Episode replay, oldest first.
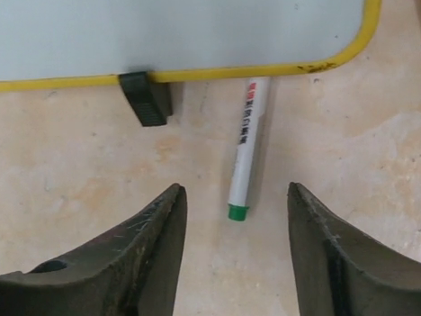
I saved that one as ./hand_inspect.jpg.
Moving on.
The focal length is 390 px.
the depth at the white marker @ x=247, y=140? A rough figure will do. 0.19 m.
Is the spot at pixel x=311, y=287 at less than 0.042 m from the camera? No.
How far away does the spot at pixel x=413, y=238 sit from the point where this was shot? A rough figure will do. 0.18 m.
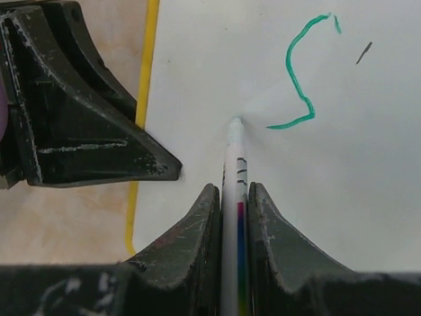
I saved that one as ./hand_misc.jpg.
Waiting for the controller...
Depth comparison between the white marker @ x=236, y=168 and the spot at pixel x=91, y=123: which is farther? The spot at pixel x=91, y=123.
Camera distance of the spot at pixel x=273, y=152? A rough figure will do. 0.22 m.
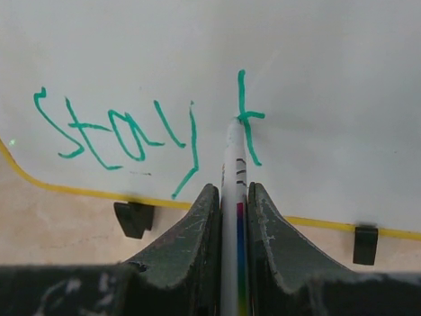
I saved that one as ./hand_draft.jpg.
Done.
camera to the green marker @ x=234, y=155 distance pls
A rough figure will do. 0.17 m.
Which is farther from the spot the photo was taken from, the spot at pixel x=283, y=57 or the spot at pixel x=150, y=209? The spot at pixel x=150, y=209.
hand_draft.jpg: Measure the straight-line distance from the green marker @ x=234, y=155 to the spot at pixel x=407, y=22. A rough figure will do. 0.09 m.
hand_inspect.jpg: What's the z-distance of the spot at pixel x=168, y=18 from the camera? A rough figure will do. 0.15 m.
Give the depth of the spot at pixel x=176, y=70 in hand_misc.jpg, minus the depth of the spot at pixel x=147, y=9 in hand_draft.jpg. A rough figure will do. 0.03 m.
